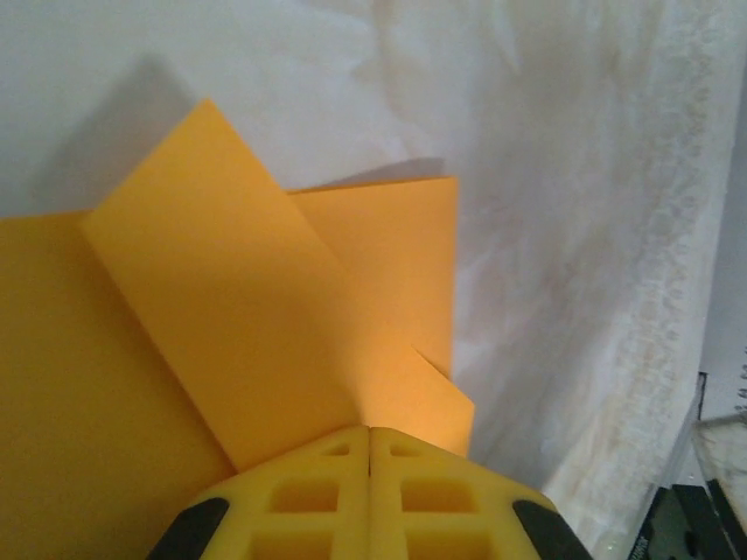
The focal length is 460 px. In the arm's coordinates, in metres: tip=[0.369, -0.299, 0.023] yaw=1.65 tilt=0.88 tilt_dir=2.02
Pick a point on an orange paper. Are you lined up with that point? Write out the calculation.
Orange paper: pixel (234, 303)
Going straight down, the gripper lands at: (351, 442)
Gap right in the picture ≈ -0.030 m
Gap up in the picture ≈ 0.036 m
Picture right, in the arm's axes = (cos(yaw), sin(yaw)) = (cos(1.65), sin(1.65)) = (-0.079, 0.997)
Picture up, in the arm's axes = (-sin(yaw), cos(yaw)) = (-0.997, -0.079)
Move = gap right * picture right + gap up * picture up = -0.030 * (-0.079, 0.997) + 0.036 * (-0.997, -0.079) = (-0.034, -0.033) m
Target = tip + move = (0.369, -0.299) + (-0.034, -0.033) = (0.335, -0.332) m
Distance to move = sqrt((-0.034)^2 + (-0.033)^2) = 0.047 m
Lined up (within 0.02 m)? 0.047 >= 0.02, so no
